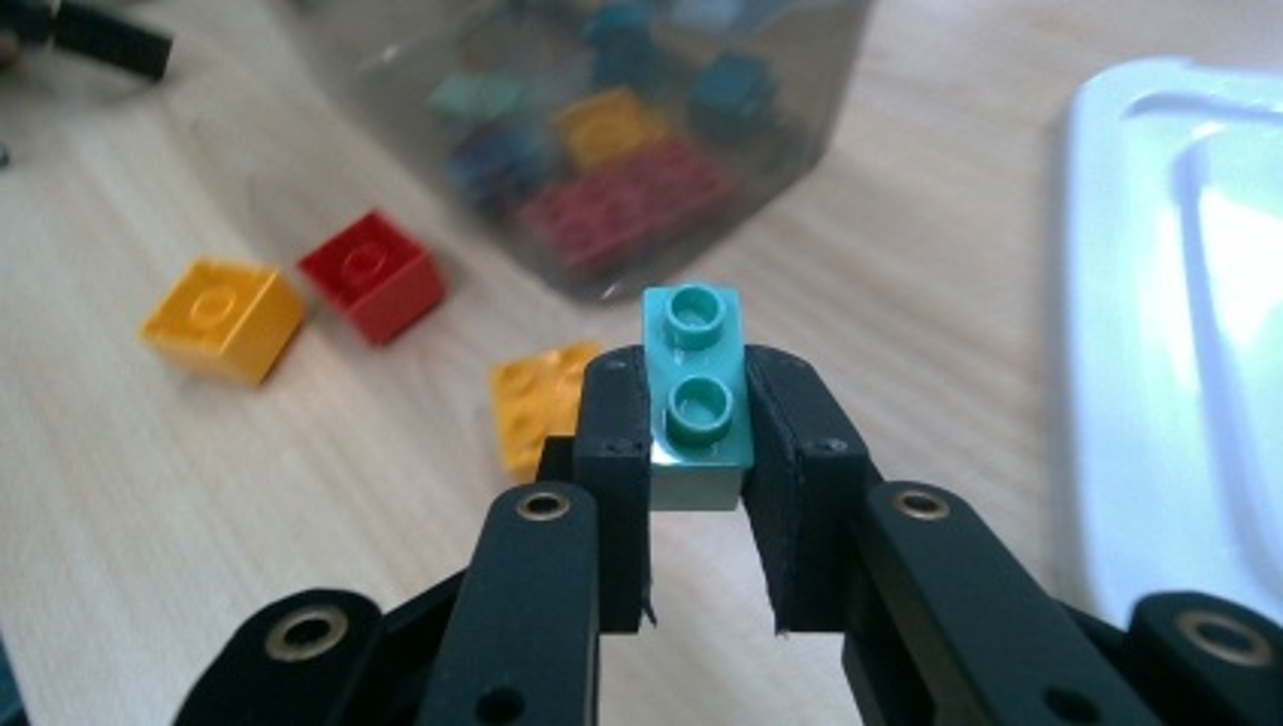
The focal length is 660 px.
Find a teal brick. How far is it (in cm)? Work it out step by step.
Pixel: (691, 331)
Endpoints: (692, 285), (703, 509)
Size in pixels = sqrt((703 - 692)^2 + (509 - 285)^2) = 224 px
True size ≈ 3.8 cm
Distance = focal length * true size / size in pixels = 660 * 3.8 / 224 = 11.2 cm
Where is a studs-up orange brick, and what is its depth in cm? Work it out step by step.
Pixel: (225, 322)
Endpoints: (191, 368), (265, 269)
Size in pixels = sqrt((265 - 191)^2 + (368 - 269)^2) = 124 px
True size ≈ 3.7 cm
Distance = focal length * true size / size in pixels = 660 * 3.7 / 124 = 19.7 cm
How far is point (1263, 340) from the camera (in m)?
0.177
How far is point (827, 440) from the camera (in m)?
0.077
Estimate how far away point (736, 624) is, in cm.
15.4
